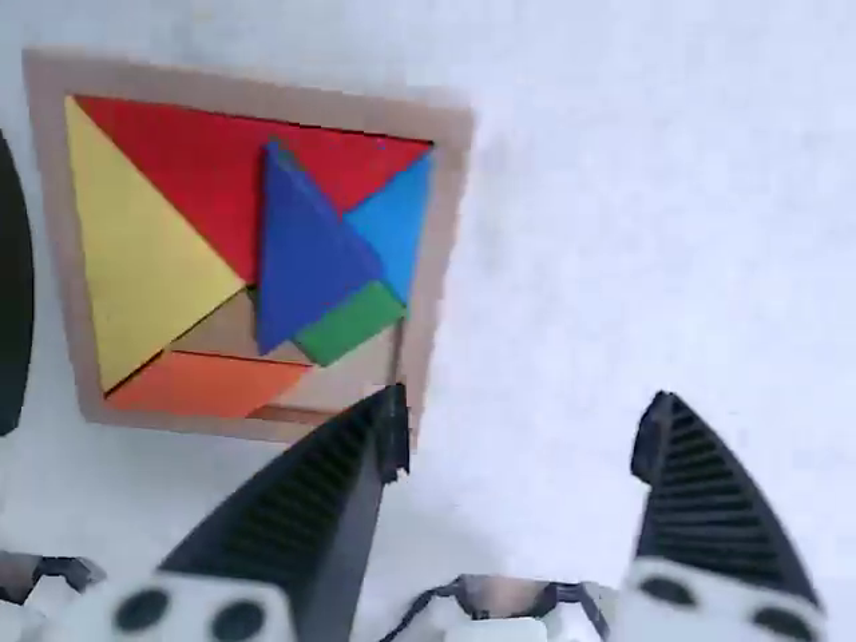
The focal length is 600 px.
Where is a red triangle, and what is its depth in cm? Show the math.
Location: (201, 157)
Edges: (232, 266), (253, 119)
Apparent size = √((253 − 232)² + (266 − 119)²) = 148 px
Real size ≈ 4.3 cm
Distance from the camera = focal length × real size / apparent size = 600 × 4.3 / 148 = 17.4 cm
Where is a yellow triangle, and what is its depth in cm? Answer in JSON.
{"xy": [155, 277], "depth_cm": 17.8}
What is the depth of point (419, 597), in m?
0.264
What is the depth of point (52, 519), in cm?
24.5
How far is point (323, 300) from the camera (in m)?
0.173
